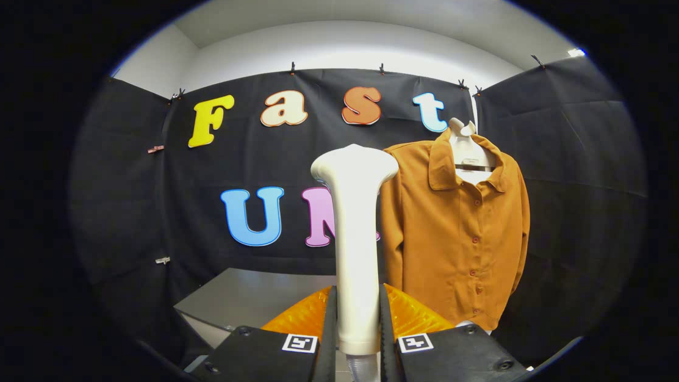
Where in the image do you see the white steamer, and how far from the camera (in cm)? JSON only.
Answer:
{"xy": [354, 243], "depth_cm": 13.1}

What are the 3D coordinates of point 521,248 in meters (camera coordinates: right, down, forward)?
(0.504, 0.178, 0.360)

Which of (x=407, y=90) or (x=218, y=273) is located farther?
(x=407, y=90)

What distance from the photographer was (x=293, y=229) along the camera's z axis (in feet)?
2.920

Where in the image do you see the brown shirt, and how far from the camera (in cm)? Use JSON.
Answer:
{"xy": [459, 237], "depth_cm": 35.7}

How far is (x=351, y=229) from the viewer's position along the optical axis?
0.450 feet

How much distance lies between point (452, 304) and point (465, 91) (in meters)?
1.409

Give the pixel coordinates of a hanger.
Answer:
(467, 152)

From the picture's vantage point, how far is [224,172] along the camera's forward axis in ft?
2.738

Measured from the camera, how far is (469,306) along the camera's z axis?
329 millimetres

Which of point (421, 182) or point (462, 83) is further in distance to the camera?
point (462, 83)

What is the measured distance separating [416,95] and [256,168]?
0.962 metres

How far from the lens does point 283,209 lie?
886 millimetres

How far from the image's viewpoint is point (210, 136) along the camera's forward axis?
0.815m

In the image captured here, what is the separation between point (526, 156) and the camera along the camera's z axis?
0.630 meters

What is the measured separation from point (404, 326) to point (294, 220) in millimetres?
857

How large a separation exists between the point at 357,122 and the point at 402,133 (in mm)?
236

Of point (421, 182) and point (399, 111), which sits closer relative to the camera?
point (421, 182)

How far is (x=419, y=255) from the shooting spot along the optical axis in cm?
36.0

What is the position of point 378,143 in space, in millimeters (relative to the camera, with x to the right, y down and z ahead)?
(187, -269, 945)
